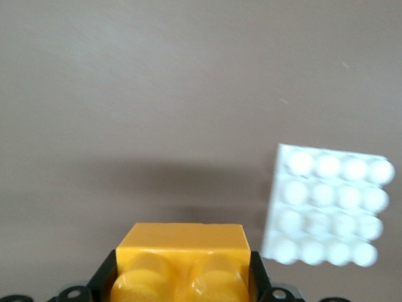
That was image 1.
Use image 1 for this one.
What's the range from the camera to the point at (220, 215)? ~313 mm
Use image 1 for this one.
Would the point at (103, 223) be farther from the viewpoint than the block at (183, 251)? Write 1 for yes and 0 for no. 1
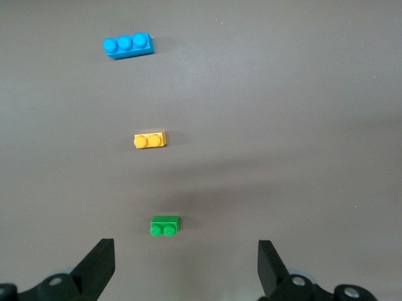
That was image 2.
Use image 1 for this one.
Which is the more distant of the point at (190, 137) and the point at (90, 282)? the point at (190, 137)
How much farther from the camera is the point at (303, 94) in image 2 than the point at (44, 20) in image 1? 288 mm
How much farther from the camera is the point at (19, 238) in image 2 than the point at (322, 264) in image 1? 294 mm
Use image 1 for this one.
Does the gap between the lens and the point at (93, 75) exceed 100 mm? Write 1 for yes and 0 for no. 1
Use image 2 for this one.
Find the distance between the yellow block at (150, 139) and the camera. ~535 mm
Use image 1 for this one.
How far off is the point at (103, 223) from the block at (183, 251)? ~187 mm
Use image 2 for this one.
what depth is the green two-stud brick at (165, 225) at ~576 mm
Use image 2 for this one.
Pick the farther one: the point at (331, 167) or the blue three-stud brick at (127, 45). the point at (331, 167)
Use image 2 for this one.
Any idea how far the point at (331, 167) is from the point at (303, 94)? ~187 mm
